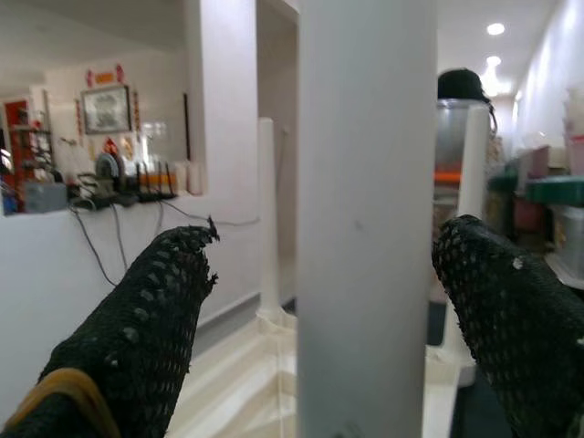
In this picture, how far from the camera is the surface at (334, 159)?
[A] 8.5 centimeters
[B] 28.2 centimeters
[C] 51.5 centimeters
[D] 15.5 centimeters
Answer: A
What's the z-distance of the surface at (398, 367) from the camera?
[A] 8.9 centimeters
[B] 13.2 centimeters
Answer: A
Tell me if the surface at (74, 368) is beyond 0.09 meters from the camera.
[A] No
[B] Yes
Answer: A
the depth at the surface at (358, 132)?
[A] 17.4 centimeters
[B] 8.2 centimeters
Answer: B
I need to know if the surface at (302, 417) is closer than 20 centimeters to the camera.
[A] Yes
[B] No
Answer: A
